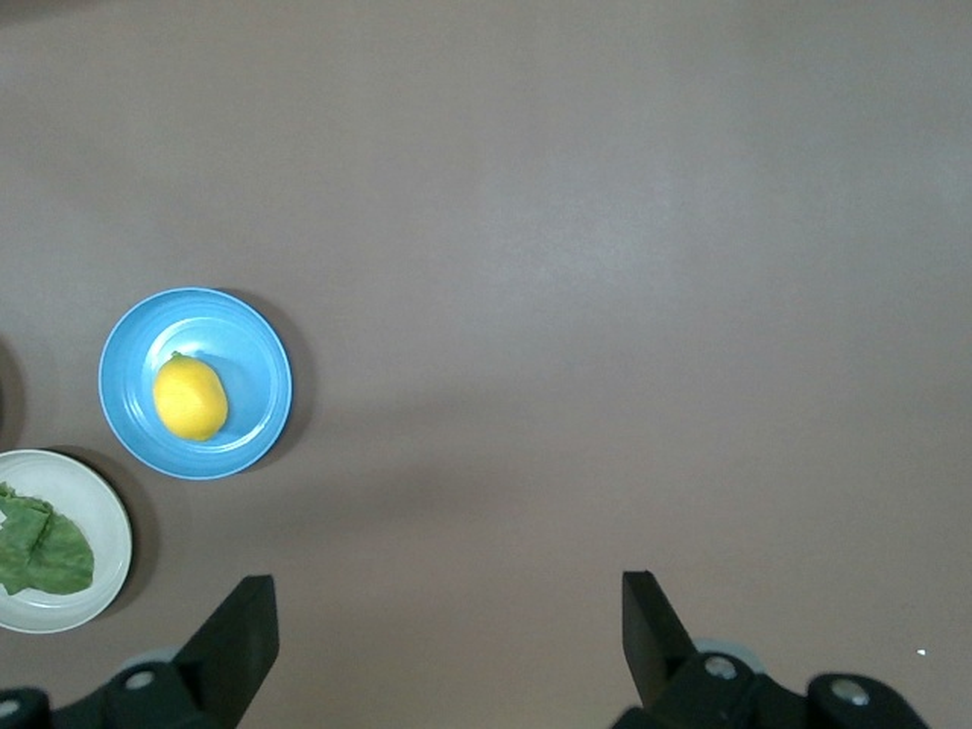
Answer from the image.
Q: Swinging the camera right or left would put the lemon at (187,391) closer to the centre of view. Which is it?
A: left
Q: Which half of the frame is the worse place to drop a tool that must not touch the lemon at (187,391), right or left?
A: left
